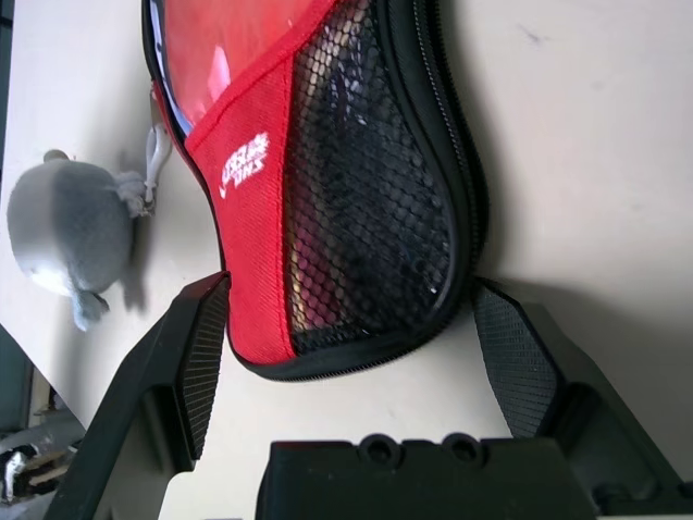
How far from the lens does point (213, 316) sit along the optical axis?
0.11 meters

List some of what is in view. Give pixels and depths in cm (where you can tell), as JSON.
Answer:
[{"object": "case", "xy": [324, 183], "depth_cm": 15.0}, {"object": "black mesh panel", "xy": [368, 218]}, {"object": "white pom-pom", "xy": [70, 233]}, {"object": "white logo", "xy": [239, 160], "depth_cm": 17.8}]

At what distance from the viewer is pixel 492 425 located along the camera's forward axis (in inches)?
5.12

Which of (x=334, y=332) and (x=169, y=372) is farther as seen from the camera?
(x=334, y=332)

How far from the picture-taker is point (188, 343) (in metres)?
0.09

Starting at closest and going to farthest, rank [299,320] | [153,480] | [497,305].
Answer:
[153,480]
[497,305]
[299,320]

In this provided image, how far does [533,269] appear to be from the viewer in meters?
0.12

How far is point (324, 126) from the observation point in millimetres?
148

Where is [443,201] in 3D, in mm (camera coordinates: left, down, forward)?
(-28, -17, 124)

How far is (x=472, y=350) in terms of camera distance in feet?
0.44

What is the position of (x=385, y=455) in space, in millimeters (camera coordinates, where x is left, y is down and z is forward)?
(-6, 30, 65)

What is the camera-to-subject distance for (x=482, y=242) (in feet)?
0.43

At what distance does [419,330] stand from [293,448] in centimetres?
7.3

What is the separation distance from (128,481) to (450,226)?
9.7cm

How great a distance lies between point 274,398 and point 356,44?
151 millimetres

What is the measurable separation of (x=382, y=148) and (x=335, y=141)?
0.76 inches

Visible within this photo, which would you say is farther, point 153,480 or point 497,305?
point 497,305

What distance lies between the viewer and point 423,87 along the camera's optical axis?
0.414 ft
